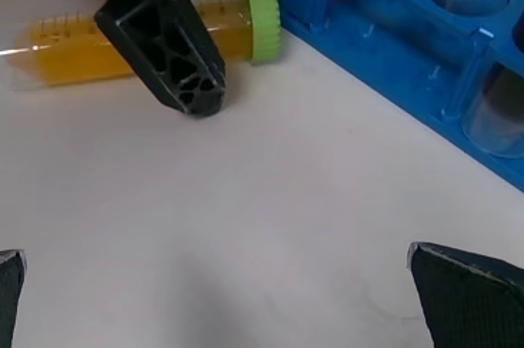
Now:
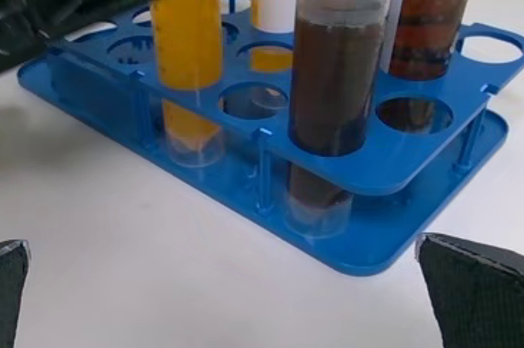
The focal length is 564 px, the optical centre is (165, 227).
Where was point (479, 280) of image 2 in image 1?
on the gripper
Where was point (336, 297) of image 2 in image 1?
[518, 222]
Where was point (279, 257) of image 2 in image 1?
[457, 170]
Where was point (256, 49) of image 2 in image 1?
out of view
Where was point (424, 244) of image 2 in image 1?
on the gripper
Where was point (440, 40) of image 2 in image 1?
out of view
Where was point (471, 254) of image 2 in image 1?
on the gripper
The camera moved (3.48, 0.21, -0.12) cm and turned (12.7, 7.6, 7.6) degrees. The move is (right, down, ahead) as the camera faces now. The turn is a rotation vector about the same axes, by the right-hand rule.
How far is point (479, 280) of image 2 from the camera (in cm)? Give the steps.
Match in image 1: it moves with the camera, so can't triangulate
Depth by eye ≈ 8.3 cm
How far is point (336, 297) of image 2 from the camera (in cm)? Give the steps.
Match in image 1: (518, 222)
Lens distortion: small
Corrected for the turn = (518, 222) rotated by (-12.7, -7.6, -7.6) degrees = (430, 305)
Parallax in x = 430 - 336 = 94 px
Pixels from centre = 430 - 165 = 265 px
Depth = (focal length × move right - pixels from centre × move ahead) / parallax = (564 × 3.48 - 265 × (-0.12)) / 94 = (1962.72 - (-31.8)) / 94 = 1994.52 / 94 = 21.2 cm
